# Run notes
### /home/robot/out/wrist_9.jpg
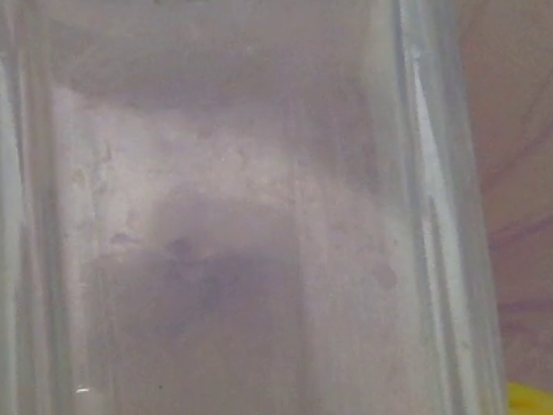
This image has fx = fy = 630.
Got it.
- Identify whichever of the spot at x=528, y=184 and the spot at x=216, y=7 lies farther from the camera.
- The spot at x=528, y=184.
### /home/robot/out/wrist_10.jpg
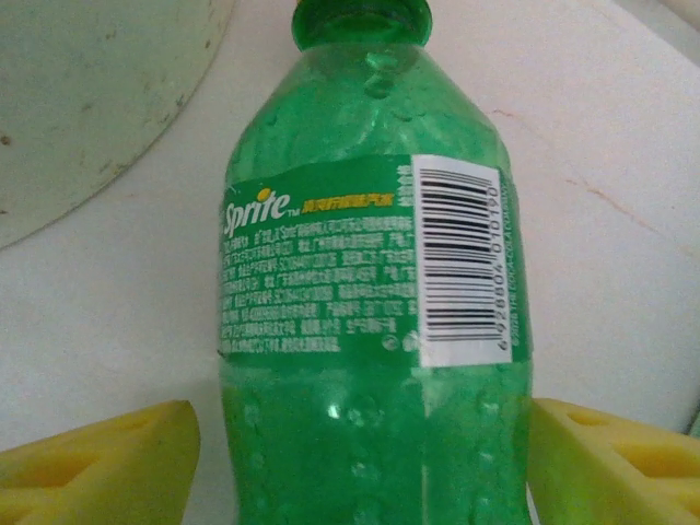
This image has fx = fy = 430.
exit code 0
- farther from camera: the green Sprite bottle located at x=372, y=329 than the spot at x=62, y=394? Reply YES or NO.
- NO.
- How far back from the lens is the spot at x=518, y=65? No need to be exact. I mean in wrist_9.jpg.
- 8 in.
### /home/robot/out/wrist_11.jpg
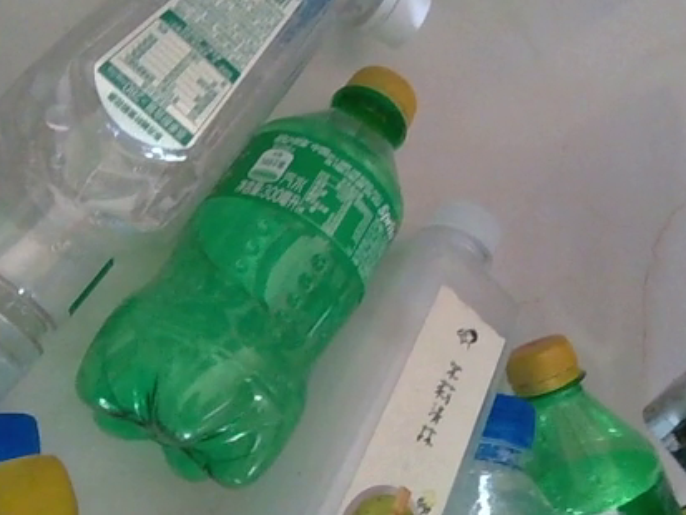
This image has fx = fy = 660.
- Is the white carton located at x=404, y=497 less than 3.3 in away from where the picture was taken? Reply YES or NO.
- NO.
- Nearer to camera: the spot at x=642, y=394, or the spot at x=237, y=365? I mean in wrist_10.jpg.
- The spot at x=237, y=365.
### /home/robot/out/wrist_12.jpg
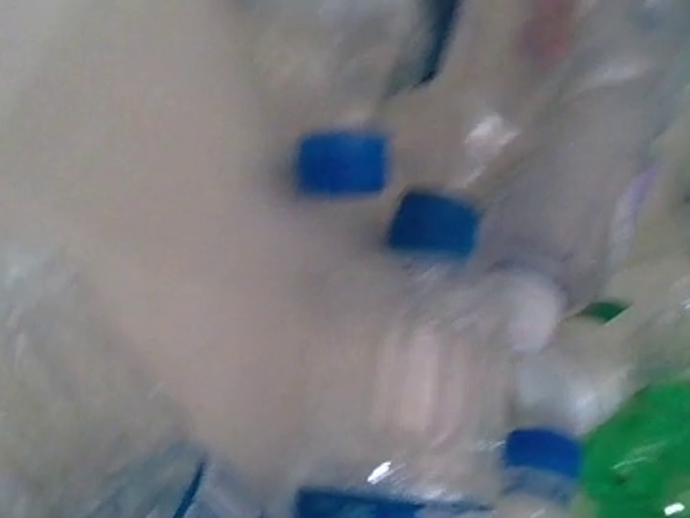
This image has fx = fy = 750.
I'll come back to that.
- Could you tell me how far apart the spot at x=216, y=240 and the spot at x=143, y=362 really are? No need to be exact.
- 2 in.
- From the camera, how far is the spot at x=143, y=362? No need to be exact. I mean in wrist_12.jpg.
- 9 in.
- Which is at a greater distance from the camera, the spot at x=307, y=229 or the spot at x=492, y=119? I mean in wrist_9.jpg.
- The spot at x=492, y=119.
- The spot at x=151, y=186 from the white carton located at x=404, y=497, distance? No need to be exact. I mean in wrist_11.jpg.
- 4 in.
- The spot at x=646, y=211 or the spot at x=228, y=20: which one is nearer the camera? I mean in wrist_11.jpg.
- The spot at x=228, y=20.
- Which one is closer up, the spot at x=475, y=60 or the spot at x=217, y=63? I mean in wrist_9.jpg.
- The spot at x=217, y=63.
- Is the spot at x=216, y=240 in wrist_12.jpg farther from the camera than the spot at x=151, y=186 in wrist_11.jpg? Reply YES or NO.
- YES.
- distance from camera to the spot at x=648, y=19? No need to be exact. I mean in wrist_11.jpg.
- 19 in.
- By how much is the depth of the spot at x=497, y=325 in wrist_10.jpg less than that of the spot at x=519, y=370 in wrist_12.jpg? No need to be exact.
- 8 in.
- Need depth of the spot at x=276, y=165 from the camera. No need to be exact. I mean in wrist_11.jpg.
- 8 in.
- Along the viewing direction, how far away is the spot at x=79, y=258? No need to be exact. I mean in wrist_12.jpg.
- 9 in.
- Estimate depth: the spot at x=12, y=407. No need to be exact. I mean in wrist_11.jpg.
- 8 in.
